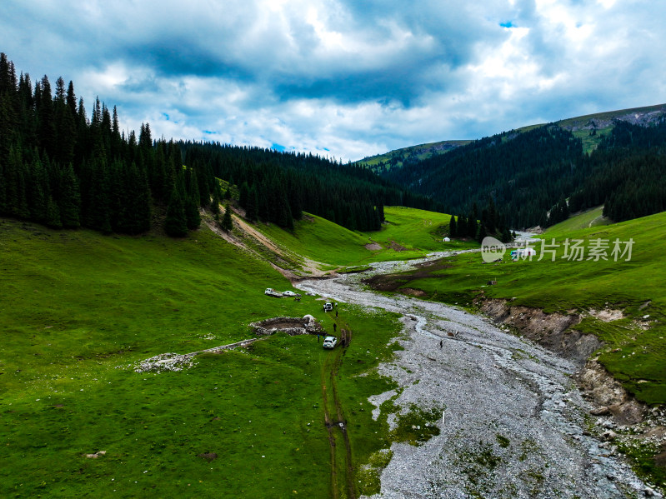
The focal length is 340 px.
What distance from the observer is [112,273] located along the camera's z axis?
74.5 meters

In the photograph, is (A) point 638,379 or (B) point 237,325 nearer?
(A) point 638,379

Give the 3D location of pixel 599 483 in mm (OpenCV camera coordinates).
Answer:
(19081, 16795, 24616)

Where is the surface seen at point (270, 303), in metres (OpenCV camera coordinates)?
(-14.11, 12.31, 77.46)

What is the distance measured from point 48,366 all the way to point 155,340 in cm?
1348

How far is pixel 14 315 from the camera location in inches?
1969

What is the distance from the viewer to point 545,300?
63.9 m

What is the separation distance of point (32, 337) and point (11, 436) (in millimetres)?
25194

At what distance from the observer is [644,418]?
99.9 feet

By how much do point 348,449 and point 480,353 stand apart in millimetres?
31383

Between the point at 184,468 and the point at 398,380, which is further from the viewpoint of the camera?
the point at 398,380

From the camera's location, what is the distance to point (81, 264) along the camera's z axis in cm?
7410

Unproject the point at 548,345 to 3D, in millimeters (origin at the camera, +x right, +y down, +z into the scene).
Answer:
(33845, 15107, 53969)

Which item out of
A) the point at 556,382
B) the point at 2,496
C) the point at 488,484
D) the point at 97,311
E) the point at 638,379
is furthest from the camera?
the point at 97,311

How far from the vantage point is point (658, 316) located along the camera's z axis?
46.5 meters

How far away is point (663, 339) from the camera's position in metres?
41.3

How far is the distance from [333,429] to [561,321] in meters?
45.5

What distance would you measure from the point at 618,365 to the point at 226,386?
44.5 m

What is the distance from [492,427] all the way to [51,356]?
50434mm

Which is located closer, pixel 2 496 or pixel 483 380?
pixel 2 496

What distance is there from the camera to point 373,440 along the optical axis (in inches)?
1179

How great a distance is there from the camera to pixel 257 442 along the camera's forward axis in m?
28.6

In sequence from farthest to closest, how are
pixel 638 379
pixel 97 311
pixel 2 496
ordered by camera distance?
1. pixel 97 311
2. pixel 638 379
3. pixel 2 496
